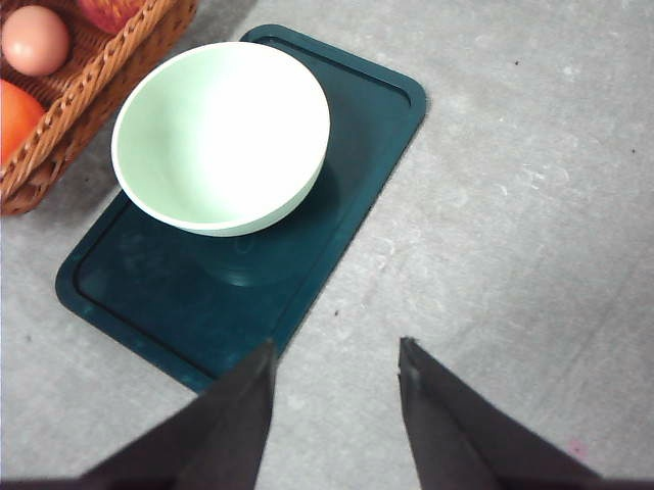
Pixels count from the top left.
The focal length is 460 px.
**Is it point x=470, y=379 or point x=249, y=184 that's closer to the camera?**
point x=470, y=379

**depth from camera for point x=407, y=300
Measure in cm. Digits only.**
30.1

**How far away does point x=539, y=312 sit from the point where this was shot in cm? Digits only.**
29.2

